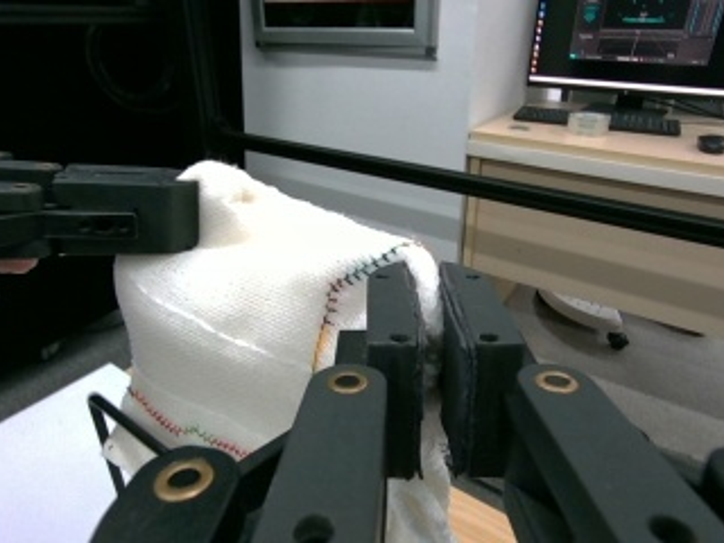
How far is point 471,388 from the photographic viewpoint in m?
0.077

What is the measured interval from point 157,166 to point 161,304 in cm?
151.2

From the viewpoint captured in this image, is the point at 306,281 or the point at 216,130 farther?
the point at 216,130

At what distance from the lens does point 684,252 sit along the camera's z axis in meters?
1.130

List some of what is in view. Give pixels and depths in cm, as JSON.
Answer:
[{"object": "coloured stitched hem", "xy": [356, 277], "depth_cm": 12.0}]

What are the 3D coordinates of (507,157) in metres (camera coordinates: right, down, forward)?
(0.372, -0.291, 1.236)

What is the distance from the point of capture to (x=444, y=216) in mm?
1441

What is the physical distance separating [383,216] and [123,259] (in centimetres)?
141.8

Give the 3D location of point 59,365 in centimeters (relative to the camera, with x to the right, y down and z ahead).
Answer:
(-96.8, 30.2, 160.9)

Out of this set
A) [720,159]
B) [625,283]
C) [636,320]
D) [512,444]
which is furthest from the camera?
[636,320]

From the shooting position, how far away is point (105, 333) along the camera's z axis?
1761mm

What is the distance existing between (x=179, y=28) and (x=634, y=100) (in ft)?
4.375

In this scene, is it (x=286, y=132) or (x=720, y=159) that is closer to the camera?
(x=720, y=159)

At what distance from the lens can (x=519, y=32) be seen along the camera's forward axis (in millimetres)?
1399

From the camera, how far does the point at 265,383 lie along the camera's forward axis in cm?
13.7

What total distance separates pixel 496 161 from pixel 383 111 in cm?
35.8

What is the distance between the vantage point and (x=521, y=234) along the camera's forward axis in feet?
4.472

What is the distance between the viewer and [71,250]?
0.157 metres
